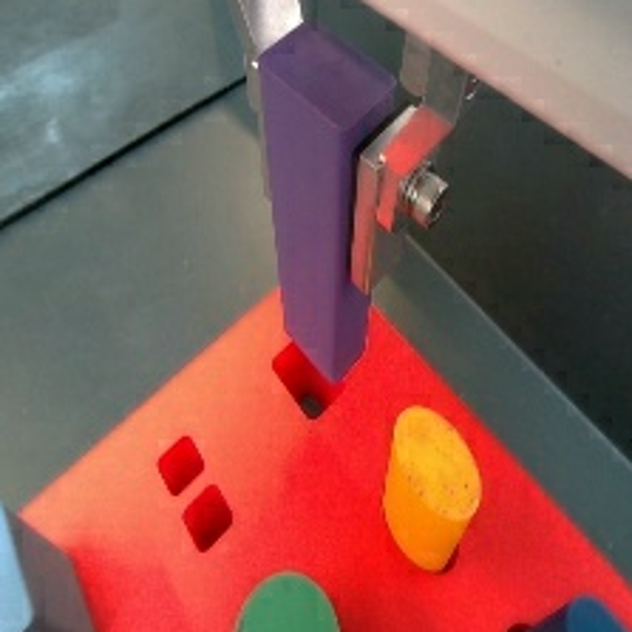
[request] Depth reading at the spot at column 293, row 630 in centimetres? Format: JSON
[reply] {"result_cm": 13.3}
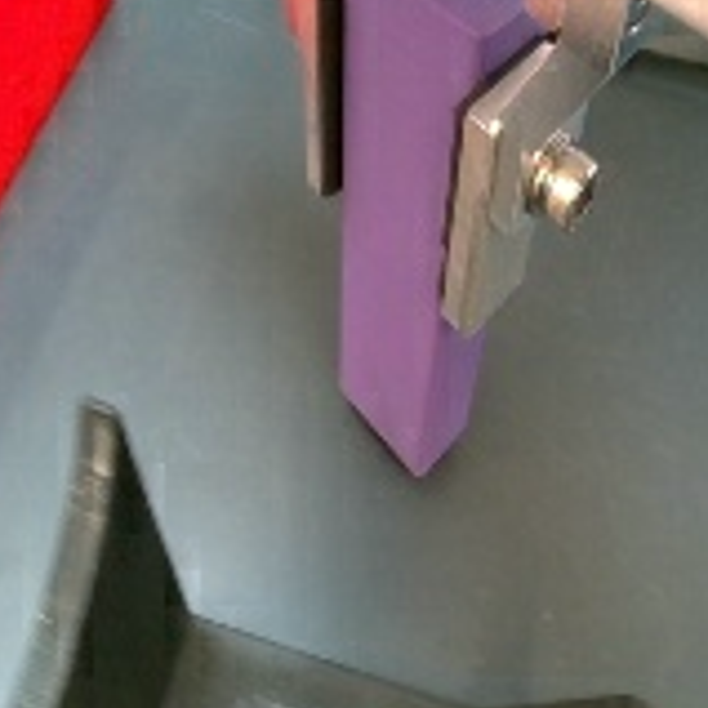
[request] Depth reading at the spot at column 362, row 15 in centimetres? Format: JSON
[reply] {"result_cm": 13.0}
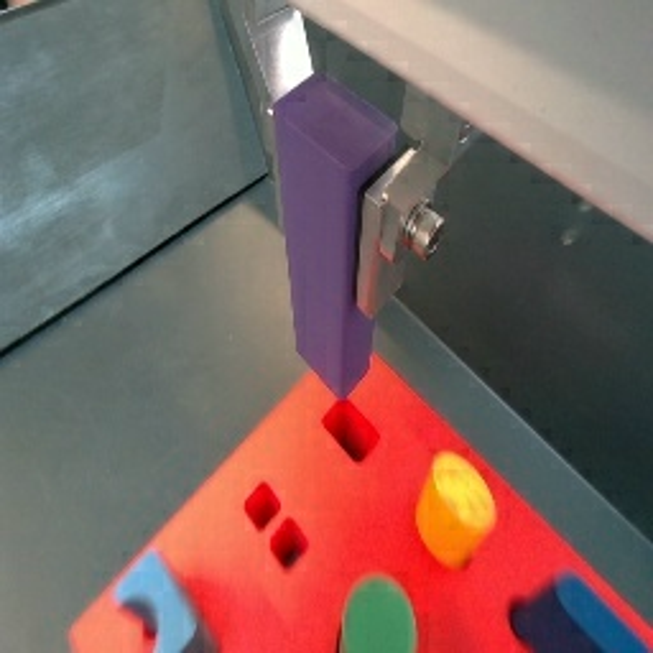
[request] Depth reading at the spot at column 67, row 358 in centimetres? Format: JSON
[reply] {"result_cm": 36.8}
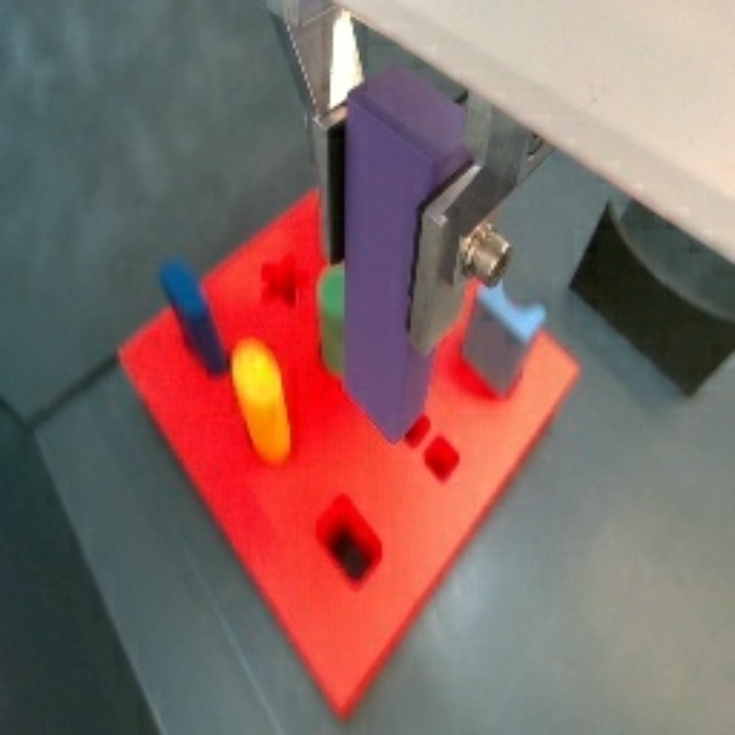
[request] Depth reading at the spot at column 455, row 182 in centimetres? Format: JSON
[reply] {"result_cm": 11.2}
